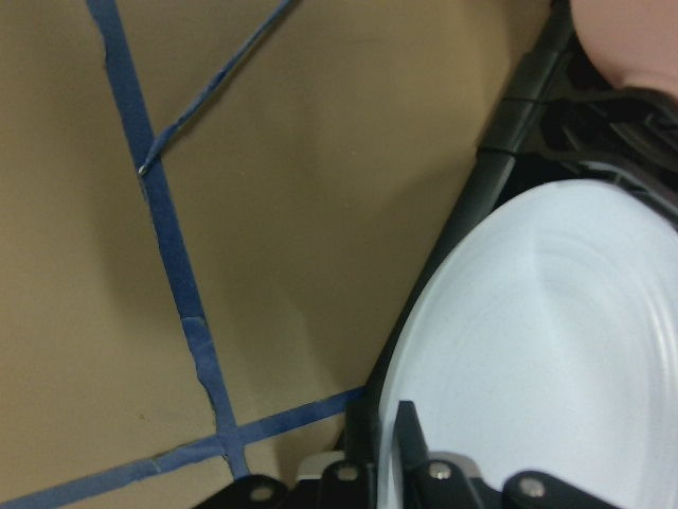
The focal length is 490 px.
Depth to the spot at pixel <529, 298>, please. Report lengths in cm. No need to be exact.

About 20 cm.

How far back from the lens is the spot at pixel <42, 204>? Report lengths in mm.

Maybe 177 mm.

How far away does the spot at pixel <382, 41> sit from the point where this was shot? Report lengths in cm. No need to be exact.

I'd estimate 20 cm.

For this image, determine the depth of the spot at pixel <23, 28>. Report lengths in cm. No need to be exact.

Approximately 17 cm.

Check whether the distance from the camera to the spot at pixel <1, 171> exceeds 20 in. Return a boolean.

False

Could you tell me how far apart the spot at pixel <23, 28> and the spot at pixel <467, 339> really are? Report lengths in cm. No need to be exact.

Straight line: 19 cm.

